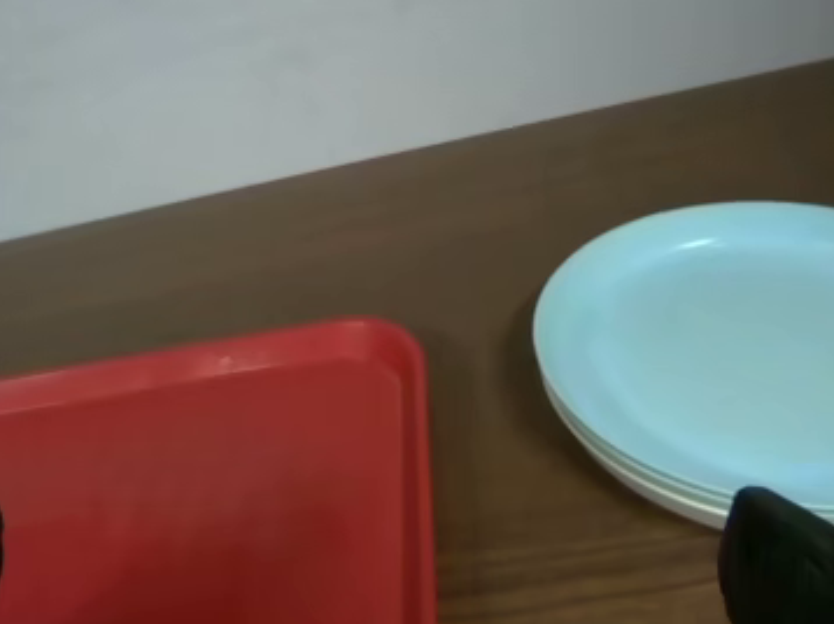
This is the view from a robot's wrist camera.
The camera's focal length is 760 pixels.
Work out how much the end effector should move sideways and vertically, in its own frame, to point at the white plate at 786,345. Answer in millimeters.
right 185 mm and down 103 mm
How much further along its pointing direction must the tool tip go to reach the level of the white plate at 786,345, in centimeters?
approx. 21 cm
